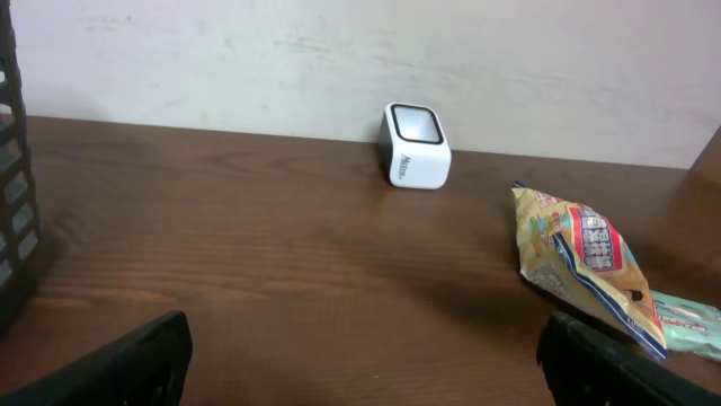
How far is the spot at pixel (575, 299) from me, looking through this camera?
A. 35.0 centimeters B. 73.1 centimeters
A
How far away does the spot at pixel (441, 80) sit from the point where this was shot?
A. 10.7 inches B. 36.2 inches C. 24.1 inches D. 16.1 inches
C
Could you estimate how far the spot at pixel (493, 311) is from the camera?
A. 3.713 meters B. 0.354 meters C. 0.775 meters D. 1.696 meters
B
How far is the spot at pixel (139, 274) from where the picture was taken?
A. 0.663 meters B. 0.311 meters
B
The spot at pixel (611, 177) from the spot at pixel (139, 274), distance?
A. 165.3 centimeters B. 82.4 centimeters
B
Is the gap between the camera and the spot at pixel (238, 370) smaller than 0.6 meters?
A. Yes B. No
A
